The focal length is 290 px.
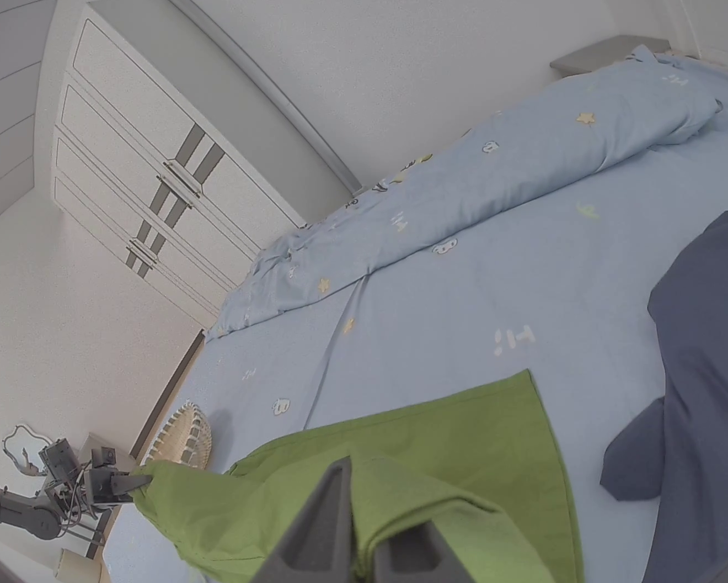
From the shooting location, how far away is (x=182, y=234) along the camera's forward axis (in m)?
1.46

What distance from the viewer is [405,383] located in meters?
0.35

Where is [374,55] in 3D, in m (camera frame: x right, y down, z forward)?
(0.056, -1.090, 1.115)

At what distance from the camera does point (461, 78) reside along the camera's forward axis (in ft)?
3.62

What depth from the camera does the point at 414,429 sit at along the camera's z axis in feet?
0.95

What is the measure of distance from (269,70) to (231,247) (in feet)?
3.13

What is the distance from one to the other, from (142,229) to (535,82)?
7.421ft

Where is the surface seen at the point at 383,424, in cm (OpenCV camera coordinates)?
(2.4, 15.9, 32.2)

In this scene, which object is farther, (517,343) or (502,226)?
(502,226)

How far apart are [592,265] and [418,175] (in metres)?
0.43

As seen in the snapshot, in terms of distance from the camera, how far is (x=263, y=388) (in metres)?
0.57

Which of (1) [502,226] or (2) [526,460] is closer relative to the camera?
(2) [526,460]

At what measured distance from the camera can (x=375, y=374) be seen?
1.311 feet

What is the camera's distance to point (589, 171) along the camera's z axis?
37.8cm

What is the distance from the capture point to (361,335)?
485 mm

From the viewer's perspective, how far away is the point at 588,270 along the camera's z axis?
29.0 centimetres

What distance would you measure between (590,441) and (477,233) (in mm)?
373

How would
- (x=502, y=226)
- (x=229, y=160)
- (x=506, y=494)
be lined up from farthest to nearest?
(x=229, y=160) > (x=502, y=226) > (x=506, y=494)

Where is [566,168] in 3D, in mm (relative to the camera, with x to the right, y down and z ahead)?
(329, -203, 392)

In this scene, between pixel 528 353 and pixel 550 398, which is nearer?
pixel 550 398

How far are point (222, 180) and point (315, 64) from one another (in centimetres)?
72.6

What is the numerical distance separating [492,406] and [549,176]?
0.38m

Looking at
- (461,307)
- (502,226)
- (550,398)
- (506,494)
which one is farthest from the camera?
(502,226)
